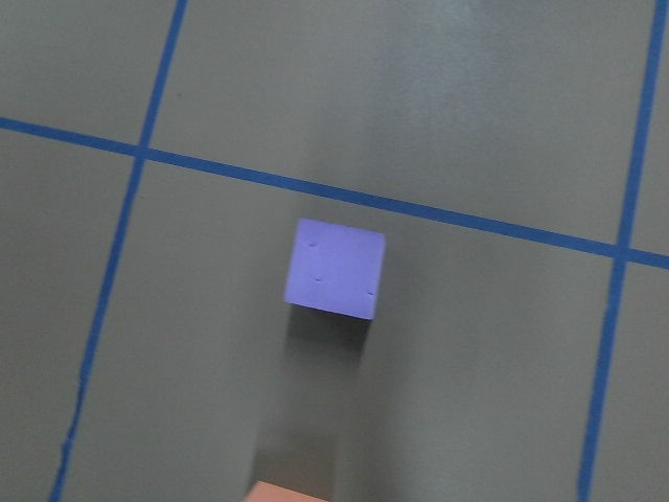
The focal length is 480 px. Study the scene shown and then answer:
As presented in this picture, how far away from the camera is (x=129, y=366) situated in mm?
408

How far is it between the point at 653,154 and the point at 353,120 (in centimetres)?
24.1

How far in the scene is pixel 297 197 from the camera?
409 millimetres

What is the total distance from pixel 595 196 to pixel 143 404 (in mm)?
406

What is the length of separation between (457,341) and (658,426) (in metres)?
0.16

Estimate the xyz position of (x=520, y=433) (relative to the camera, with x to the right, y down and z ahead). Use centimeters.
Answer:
(14.3, 14.2, 37.0)

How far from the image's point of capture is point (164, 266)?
1.358 feet

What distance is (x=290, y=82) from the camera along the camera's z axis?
0.42 meters

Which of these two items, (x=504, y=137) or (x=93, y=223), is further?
(x=93, y=223)

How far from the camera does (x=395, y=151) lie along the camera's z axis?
0.40m

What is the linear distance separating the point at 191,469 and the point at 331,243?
22.4 cm

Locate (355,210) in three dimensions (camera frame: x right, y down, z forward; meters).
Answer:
(0.018, -0.032, 0.402)

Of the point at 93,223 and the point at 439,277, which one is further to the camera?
the point at 93,223

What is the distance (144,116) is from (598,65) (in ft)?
1.27

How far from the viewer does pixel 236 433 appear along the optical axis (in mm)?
393

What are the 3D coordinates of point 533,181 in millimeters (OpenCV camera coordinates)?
(161, -55, 389)

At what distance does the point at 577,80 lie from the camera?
1.292 feet

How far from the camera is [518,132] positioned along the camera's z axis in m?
0.40

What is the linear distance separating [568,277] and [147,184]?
35.9 centimetres

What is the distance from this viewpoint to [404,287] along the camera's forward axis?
391 millimetres

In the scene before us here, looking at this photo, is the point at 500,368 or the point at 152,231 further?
the point at 152,231
